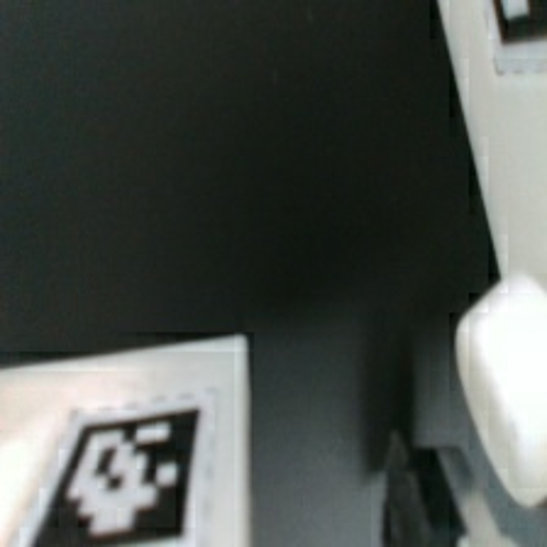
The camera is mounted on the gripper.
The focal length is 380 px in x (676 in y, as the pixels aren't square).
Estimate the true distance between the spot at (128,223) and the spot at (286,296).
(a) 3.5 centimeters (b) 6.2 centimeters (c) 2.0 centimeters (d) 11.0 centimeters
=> (a)
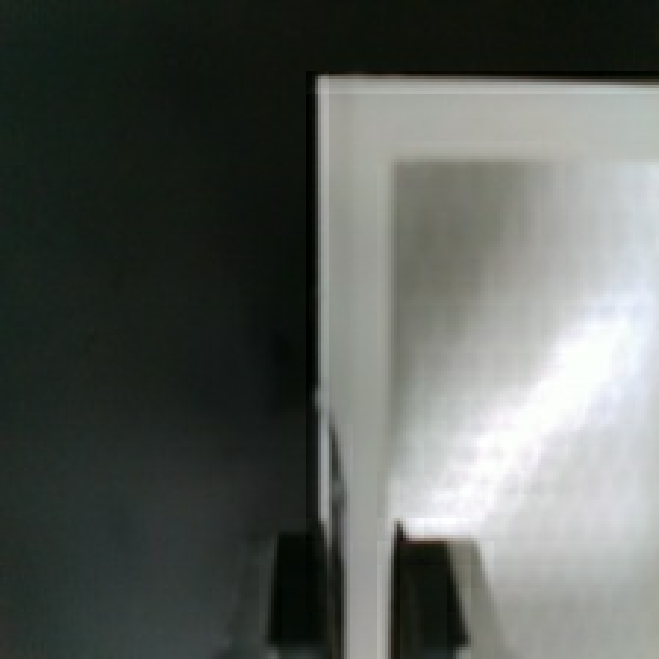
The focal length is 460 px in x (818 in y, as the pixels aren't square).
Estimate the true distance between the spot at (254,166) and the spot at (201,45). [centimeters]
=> 1.5 centimeters
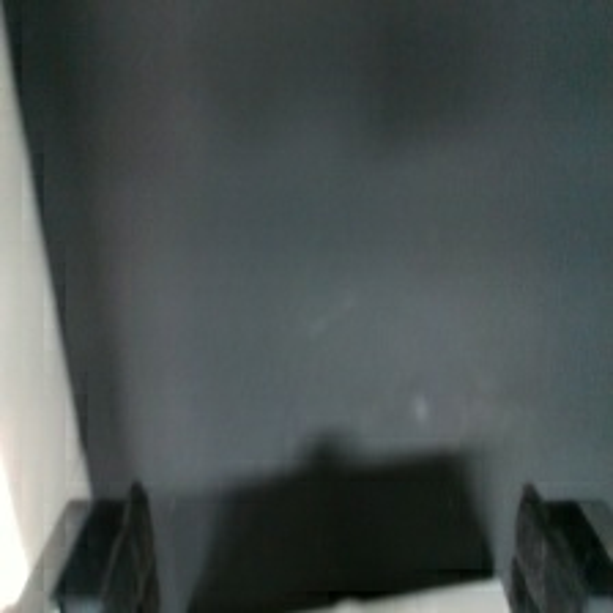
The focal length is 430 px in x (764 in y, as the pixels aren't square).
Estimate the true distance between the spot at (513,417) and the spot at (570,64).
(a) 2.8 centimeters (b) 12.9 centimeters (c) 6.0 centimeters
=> (c)
